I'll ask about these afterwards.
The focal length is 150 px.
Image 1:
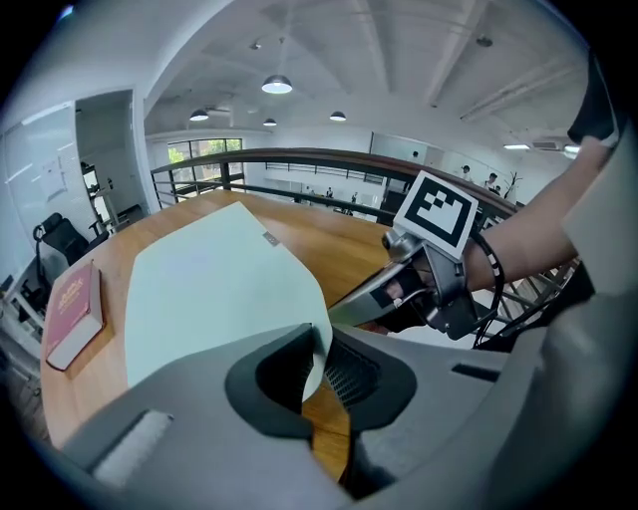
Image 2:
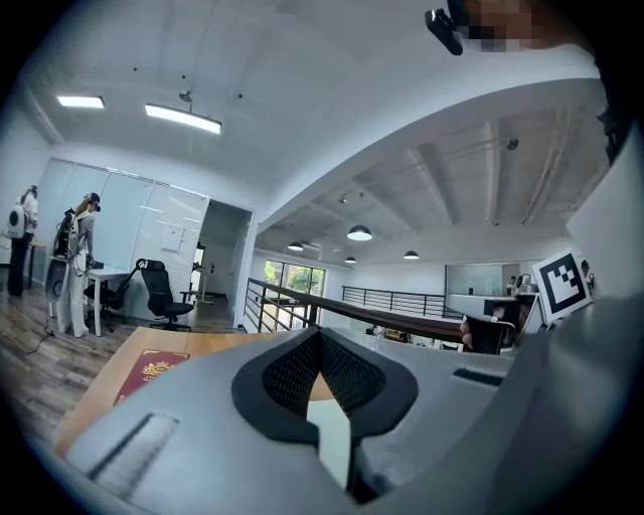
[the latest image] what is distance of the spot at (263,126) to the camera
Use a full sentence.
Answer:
Along the camera's viewing axis, the spot at (263,126) is 2.11 meters out.
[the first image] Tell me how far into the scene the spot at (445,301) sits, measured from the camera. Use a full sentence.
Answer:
Looking through the camera, the spot at (445,301) is about 0.10 meters away.
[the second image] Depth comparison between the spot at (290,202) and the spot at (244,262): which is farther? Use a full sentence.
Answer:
Checking the spot at (290,202) against the spot at (244,262), the farther from the camera turns out to be the spot at (244,262).
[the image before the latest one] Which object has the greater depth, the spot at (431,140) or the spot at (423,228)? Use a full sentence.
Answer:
Of the spot at (431,140) and the spot at (423,228), the one with the larger depth is the spot at (431,140).
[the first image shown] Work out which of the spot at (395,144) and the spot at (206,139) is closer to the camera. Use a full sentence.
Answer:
Of the spot at (395,144) and the spot at (206,139), the lower depth value goes to the spot at (206,139).
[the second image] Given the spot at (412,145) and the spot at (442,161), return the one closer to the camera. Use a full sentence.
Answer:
In the comparison between the spot at (412,145) and the spot at (442,161), the closer to the camera is the spot at (412,145).
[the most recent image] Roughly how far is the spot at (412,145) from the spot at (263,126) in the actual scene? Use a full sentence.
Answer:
The segment joining the spot at (412,145) and the spot at (263,126) has a length of 2.54 meters.
